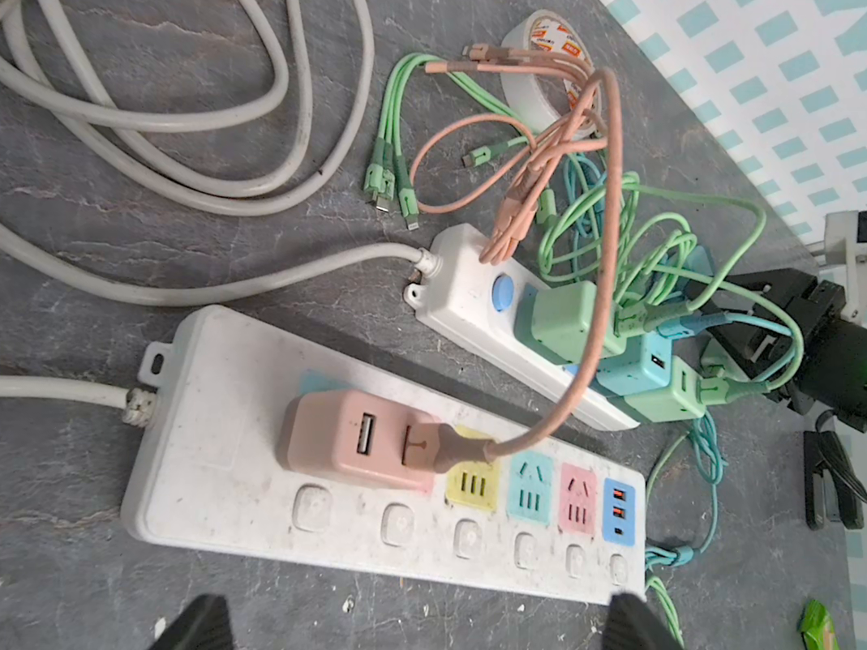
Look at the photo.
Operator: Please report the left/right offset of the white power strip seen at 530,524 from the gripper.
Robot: Best guess: 6.2 cm to the right.
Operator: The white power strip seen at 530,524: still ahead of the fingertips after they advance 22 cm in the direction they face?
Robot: No.
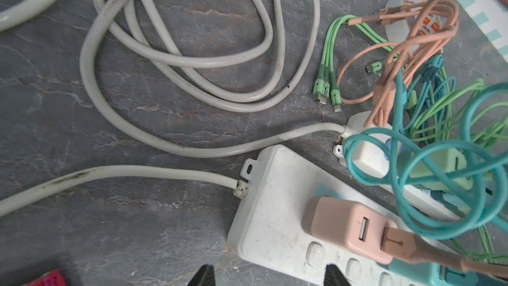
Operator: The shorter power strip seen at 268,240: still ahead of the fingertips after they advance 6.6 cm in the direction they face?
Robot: No.
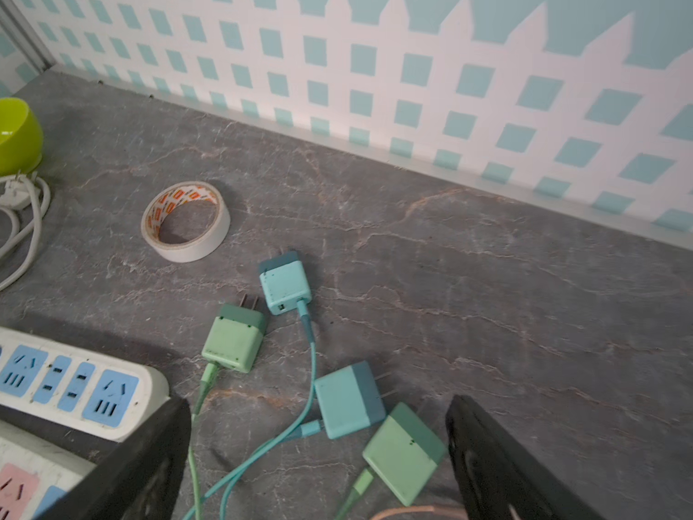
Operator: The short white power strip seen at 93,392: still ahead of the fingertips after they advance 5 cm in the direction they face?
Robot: Yes.
